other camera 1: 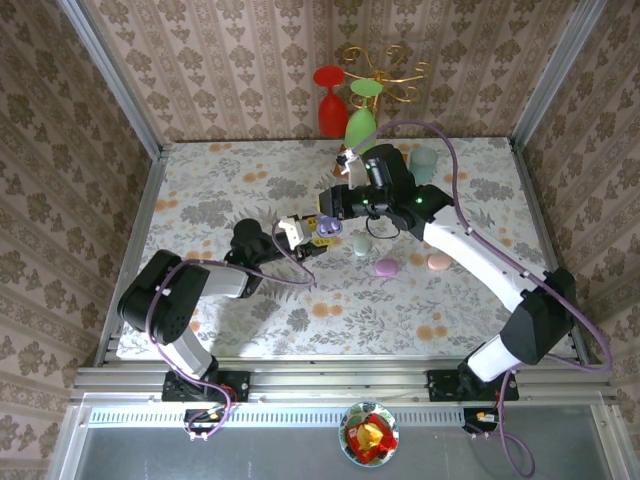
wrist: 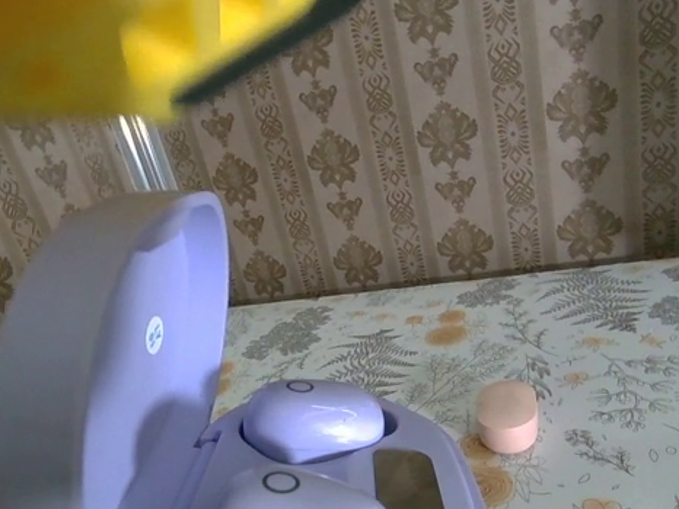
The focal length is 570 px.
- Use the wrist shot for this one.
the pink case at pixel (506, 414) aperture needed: 4 cm
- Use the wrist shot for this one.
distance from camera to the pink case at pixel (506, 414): 38 cm
